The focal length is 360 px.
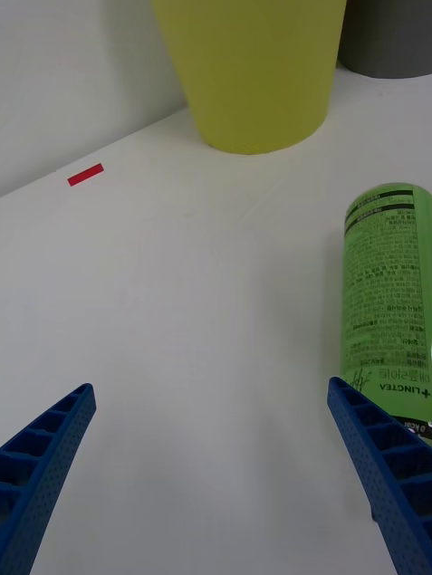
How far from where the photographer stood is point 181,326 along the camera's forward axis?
0.29 m

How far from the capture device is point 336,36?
0.33 m

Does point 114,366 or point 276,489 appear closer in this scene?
point 276,489

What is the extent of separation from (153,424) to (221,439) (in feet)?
0.16

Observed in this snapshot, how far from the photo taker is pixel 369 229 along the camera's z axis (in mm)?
235

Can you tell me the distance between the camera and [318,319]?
266 mm

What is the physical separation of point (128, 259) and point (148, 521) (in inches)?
8.54

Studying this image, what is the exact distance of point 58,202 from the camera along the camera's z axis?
16.47 inches

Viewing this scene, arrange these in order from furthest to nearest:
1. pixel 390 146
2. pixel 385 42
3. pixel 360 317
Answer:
1. pixel 385 42
2. pixel 390 146
3. pixel 360 317

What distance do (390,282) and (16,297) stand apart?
0.33m

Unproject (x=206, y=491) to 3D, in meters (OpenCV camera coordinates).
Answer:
(-0.006, 0.126, 0.218)

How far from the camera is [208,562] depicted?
0.650 feet

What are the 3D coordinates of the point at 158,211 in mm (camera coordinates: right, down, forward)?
(-61, -80, 373)

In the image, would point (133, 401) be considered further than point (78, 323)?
No

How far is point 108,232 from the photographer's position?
0.37 meters

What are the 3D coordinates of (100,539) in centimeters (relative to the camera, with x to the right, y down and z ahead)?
(-7.1, 15.5, 21.5)

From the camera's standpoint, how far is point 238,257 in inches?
12.44

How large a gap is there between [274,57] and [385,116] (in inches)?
6.14

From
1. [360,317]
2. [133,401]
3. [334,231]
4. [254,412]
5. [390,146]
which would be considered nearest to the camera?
[360,317]

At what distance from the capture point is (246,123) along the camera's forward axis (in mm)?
364

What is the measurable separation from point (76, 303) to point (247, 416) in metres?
0.19

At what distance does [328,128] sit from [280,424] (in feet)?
1.06

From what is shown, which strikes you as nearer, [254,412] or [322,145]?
[254,412]
